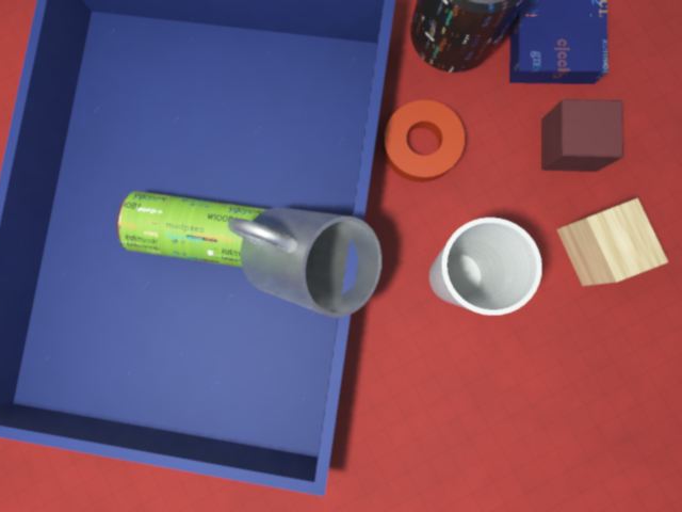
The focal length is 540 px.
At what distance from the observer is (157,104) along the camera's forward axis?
50.4 centimetres

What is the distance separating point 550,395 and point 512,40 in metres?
0.321

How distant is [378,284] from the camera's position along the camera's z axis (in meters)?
0.491

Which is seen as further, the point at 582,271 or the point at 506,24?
the point at 582,271

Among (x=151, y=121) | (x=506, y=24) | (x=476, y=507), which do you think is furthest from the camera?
(x=151, y=121)

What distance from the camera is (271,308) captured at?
0.485 m

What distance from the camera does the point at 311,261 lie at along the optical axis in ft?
1.522

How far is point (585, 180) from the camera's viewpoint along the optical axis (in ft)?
1.654

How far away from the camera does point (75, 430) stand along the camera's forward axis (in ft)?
1.388

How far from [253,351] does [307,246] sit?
0.163 meters

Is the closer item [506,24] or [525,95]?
[506,24]

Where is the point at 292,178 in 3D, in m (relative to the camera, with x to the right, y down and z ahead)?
(-0.046, -0.072, 0.498)

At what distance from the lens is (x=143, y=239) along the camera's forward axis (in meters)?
0.443

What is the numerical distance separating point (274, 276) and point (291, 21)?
0.826 ft

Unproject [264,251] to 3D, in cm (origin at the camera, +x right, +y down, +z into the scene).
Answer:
(-5.7, -0.3, 39.5)

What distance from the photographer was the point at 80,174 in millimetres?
496

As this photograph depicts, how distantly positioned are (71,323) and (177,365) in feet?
0.351
